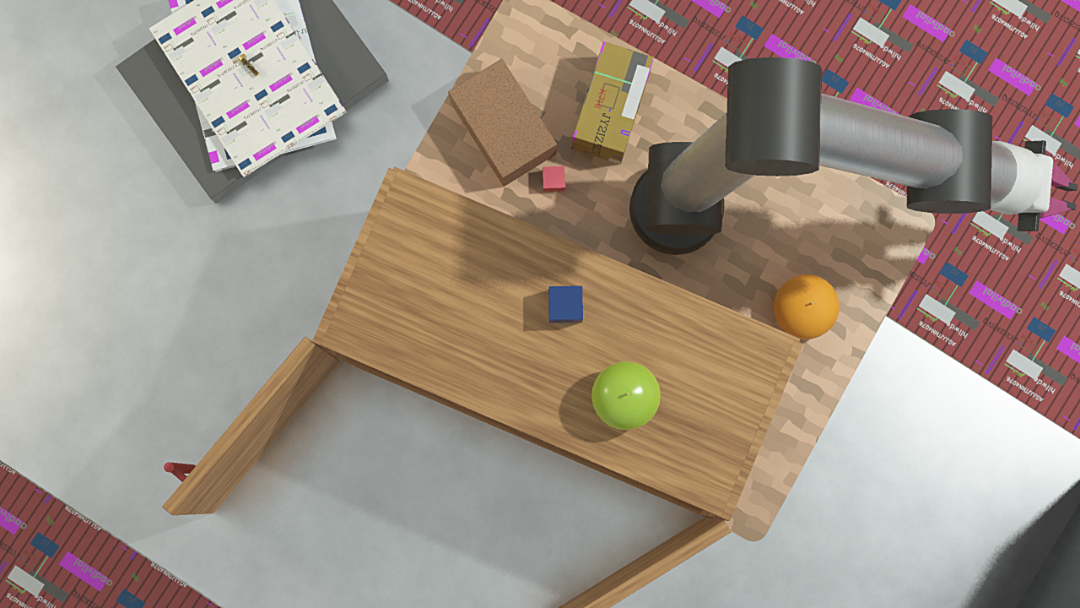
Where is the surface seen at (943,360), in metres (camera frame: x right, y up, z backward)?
(0.473, -0.066, -2.190)

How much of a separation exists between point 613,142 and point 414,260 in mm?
321

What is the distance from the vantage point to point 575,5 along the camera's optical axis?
286.0 centimetres

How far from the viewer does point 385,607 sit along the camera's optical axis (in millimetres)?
2159

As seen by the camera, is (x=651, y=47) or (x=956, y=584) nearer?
(x=956, y=584)

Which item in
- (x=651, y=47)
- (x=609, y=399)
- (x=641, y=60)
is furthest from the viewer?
(x=651, y=47)

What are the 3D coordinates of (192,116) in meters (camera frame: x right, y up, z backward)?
(-0.405, 0.219, -2.179)

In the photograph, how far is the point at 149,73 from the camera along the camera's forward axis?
218.4 cm

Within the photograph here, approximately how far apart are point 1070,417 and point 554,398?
1.167 metres

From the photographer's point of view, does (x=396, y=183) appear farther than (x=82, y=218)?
No

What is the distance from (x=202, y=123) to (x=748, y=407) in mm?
724

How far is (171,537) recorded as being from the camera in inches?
85.31

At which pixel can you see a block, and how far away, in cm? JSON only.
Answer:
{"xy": [553, 178], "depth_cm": 218.5}

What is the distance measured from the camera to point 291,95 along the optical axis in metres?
2.158

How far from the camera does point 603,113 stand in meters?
2.141

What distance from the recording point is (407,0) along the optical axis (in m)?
2.860

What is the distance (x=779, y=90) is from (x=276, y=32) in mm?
756

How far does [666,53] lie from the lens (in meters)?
2.853
